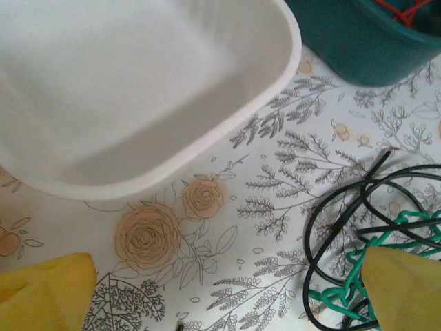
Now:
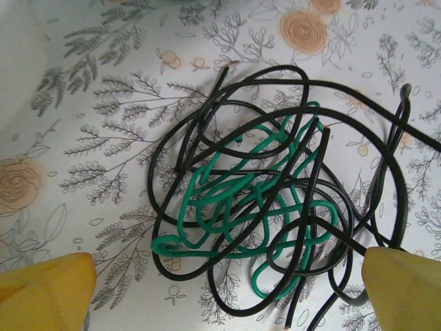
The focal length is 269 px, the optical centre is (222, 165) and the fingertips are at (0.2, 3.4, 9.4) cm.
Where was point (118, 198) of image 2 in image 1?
[279, 236]
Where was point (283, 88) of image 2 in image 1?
[434, 183]
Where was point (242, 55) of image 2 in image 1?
[401, 144]
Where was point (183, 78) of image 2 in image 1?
[349, 149]
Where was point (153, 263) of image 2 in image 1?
[298, 306]
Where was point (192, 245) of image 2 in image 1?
[345, 304]
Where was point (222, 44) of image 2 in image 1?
[385, 130]
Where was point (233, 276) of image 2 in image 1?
out of view
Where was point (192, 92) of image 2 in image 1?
[354, 164]
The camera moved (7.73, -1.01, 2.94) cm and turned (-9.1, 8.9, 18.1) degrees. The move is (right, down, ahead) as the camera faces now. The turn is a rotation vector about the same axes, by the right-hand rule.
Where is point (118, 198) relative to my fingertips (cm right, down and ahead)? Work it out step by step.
Same point in image 1: (279, 236)
Lens distortion: small
Without the rotation = (279, 236) rotated by (9.1, -8.9, -18.1) degrees = (248, 178)
Shift in x = 248 - 118 = 130 px
Pixels from centre = 248 - 222 = 26 px
Depth = (focal length * move right - pixels from centre * move ahead) / shift = (269 * 7.73 - 26 * 2.94) / 130 = (2079.37 - 76.44) / 130 = 2002.93 / 130 = 15.4 cm
Right of the camera = (x - centre x) * depth / focal length = (118 - 222) * 15.4 / 269 = -6.0 cm
Down from the camera = (y - centre y) * depth / focal length = (198 - 165) * 15.4 / 269 = 1.9 cm
From the fingertips = (right, down, depth) - fingertips = (-6.0, 1.9, 15.4) - (0.2, 3.4, 9.4) = (-6.2, -1.5, 6.0) cm
If I closed now, would that point be between the fingertips? no
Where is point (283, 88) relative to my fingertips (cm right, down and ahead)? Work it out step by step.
Same point in image 1: (434, 183)
Lens distortion: small
Without the rotation = (434, 183) rotated by (9.1, -8.9, -18.1) degrees = (366, 86)
Shift in x = 366 - 283 = 83 px
Pixels from centre = 366 - 222 = 144 px
Depth = (focal length * move right - pixels from centre * move ahead) / shift = (269 * 7.73 - 144 * 2.94) / 83 = (2079.37 - 423.36) / 83 = 1656.01 / 83 = 20.0 cm
Right of the camera = (x - centre x) * depth / focal length = (283 - 222) * 20.0 / 269 = 4.5 cm
Down from the camera = (y - centre y) * depth / focal length = (88 - 165) * 20.0 / 269 = -5.7 cm
From the fingertips = (right, down, depth) - fingertips = (4.5, -5.7, 20.0) - (0.2, 3.4, 9.4) = (4.3, -9.1, 10.6) cm
If I closed now, would that point be between the fingertips? no
